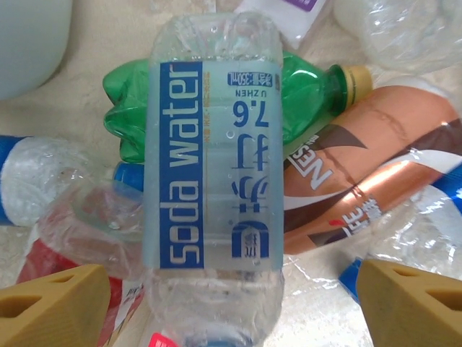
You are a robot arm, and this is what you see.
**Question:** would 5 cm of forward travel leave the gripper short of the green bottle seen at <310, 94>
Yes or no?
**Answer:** Yes

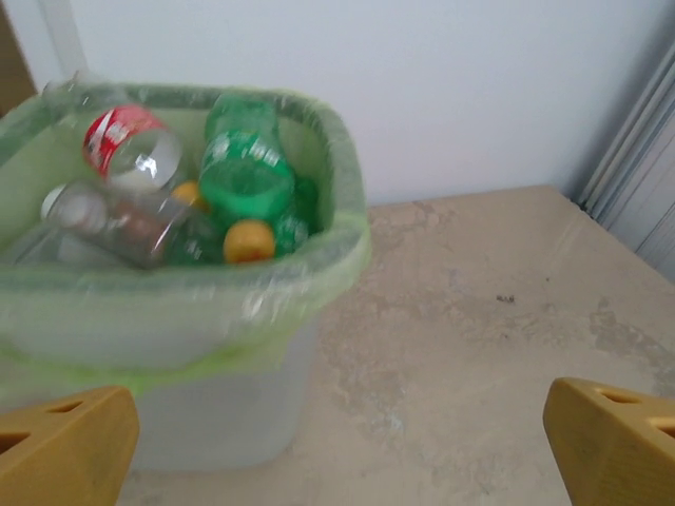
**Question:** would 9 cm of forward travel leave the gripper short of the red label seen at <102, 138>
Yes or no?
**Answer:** Yes

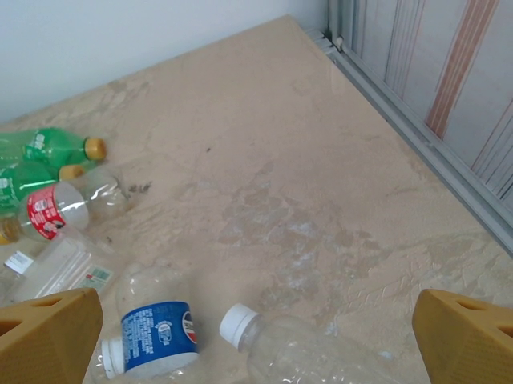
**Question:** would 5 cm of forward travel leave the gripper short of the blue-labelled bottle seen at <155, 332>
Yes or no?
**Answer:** Yes

